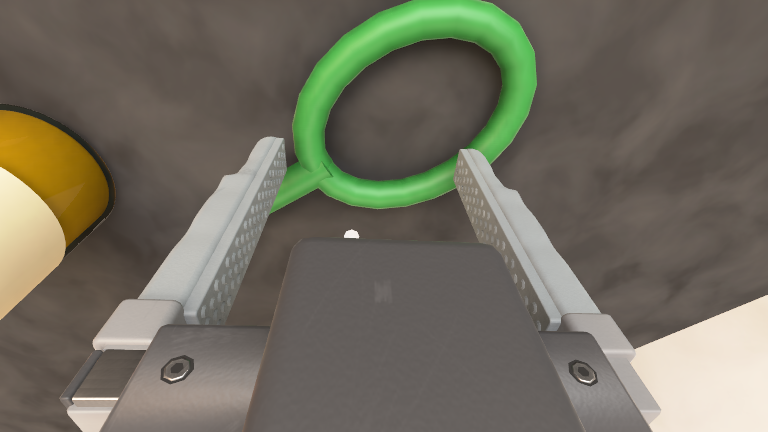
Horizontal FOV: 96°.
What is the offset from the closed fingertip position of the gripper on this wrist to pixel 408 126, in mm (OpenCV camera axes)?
(18, -21, 19)

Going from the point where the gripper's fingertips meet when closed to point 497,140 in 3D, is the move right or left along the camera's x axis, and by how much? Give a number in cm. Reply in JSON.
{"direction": "right", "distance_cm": 6.2}

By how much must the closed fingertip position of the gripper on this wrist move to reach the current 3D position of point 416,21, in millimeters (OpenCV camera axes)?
(19, -53, -24)

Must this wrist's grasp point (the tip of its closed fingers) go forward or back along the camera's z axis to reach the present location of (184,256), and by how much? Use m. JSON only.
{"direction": "back", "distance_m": 0.077}

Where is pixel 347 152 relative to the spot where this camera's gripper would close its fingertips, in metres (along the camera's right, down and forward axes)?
(-0.015, -0.008, 0.026)

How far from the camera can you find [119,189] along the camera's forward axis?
0.20 metres

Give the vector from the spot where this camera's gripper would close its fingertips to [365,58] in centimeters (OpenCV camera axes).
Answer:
(-0.3, -4.1, -1.6)

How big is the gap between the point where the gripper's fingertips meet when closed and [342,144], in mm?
31

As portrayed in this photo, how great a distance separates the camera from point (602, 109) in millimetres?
184

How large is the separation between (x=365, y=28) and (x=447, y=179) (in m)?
0.08

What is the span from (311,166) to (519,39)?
11.1 cm

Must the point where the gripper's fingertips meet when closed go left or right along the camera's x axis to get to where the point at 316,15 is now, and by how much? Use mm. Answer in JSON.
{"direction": "left", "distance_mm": 24}

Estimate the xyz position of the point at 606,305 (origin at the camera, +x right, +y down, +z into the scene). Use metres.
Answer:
(0.176, 0.071, 0.275)

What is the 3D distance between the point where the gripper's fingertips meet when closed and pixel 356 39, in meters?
0.05

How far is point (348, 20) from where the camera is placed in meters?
0.16

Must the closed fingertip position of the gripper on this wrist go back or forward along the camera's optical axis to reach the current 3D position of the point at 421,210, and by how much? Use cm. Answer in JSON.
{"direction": "forward", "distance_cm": 5.0}

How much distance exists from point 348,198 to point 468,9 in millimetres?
103

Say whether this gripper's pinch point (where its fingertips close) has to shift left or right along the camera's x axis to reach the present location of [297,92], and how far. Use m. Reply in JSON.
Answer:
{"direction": "left", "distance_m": 0.037}

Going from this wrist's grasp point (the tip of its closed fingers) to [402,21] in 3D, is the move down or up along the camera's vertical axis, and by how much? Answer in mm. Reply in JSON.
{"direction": "up", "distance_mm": 53}

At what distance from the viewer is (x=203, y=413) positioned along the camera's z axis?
50 millimetres
